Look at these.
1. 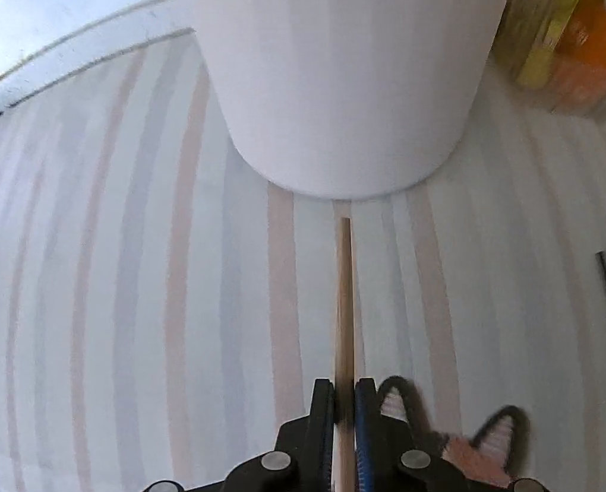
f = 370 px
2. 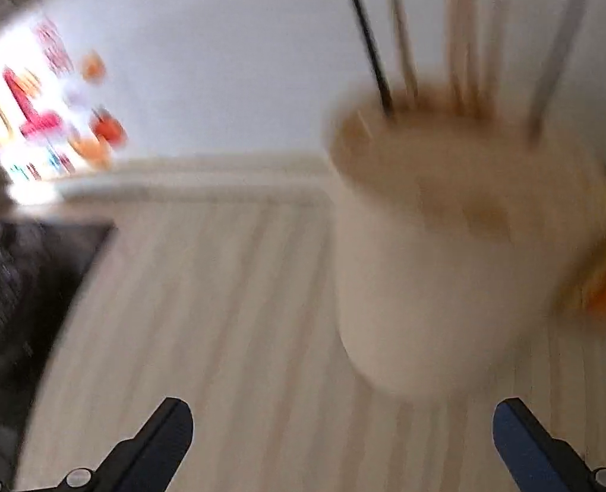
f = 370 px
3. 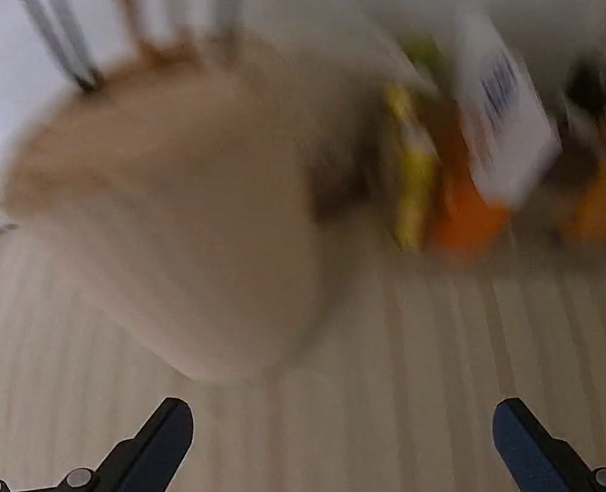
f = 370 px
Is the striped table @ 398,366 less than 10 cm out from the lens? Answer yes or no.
No

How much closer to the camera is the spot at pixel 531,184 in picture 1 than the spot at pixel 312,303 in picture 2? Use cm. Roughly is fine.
13 cm

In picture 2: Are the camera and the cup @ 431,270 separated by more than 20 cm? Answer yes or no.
No

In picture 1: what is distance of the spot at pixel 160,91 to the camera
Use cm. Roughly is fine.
Roughly 26 cm

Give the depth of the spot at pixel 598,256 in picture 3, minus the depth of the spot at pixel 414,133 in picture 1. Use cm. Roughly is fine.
13 cm

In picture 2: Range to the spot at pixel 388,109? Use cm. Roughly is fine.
Roughly 17 cm

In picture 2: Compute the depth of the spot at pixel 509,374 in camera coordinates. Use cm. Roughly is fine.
Roughly 26 cm

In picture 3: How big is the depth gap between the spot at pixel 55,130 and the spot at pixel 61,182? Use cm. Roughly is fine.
Roughly 3 cm

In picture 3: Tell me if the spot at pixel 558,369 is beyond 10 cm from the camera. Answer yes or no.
Yes

